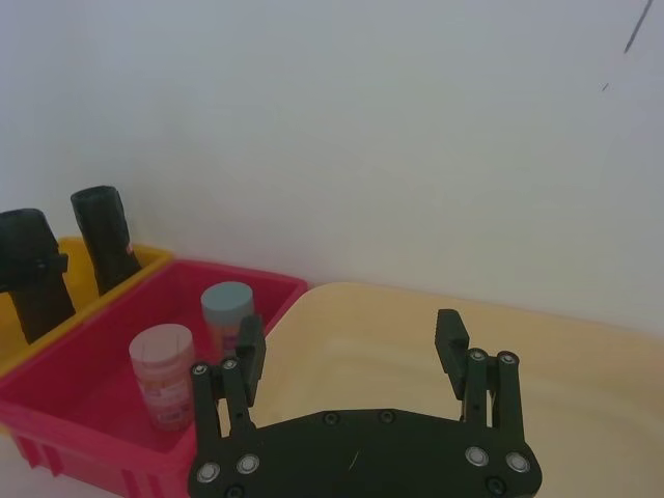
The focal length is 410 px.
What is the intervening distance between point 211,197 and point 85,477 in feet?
0.937

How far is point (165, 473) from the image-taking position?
0.248 m

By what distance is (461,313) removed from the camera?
403 millimetres

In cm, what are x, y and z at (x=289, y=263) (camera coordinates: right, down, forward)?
(-5.0, 1.6, 46.4)

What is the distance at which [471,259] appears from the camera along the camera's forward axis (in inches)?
15.38

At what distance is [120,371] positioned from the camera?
0.411 m

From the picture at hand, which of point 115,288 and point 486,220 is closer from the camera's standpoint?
point 486,220

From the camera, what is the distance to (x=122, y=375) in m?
0.409

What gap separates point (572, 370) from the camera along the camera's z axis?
1.256ft

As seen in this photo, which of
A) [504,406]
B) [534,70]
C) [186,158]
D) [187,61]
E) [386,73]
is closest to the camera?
[504,406]

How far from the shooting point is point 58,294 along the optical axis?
392 millimetres

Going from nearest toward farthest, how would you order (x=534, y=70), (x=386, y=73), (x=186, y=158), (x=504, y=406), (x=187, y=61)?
(x=504, y=406), (x=534, y=70), (x=386, y=73), (x=187, y=61), (x=186, y=158)

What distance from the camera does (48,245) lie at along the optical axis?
37.8 cm

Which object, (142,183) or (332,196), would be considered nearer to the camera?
(332,196)

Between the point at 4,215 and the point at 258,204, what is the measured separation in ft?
0.752

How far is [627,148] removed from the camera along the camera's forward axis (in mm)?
307

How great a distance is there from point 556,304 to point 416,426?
32.2 cm

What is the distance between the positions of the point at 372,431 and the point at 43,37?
546 millimetres

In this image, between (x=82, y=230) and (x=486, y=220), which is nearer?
(x=486, y=220)

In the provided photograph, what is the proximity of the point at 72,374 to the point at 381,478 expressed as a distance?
0.369 m

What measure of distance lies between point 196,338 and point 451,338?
1.201ft

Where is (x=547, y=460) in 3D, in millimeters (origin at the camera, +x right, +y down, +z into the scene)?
(173, 172, 327)

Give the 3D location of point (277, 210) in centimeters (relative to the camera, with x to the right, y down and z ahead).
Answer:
(-6.1, -4.2, 44.3)
